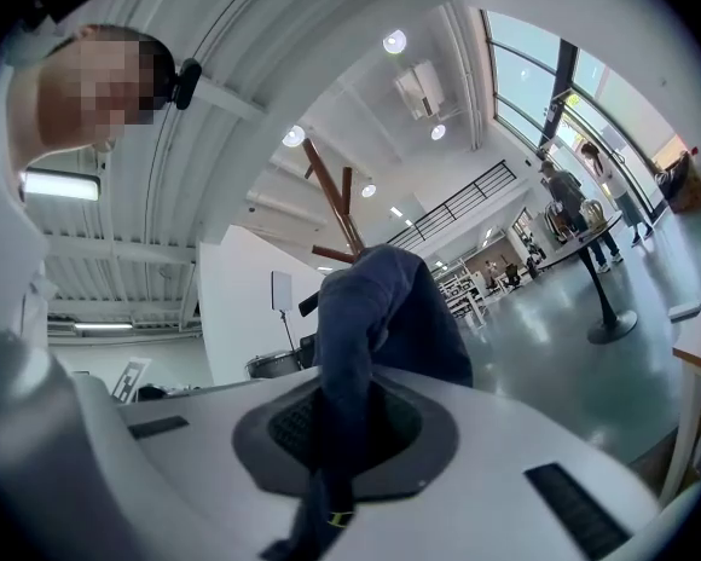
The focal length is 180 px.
Estimate how far from the lens the spot at (380, 229) is. Reply in plain English. From the look of it, the spot at (380, 229) is 6.28 m from the camera.
Please tell me the depth of the spot at (185, 350) as seen from the camera. Reply in plain English. The camera sees the spot at (185, 350) at a depth of 3.14 m.
Is the spot at (446, 214) located more distant from the camera compared to the spot at (366, 140)? Yes or no? yes
the spot at (241, 302) vs the spot at (201, 204), which is further away
Reply in plain English. Between the spot at (241, 302) and the spot at (201, 204), the more distant from the lens is the spot at (241, 302).
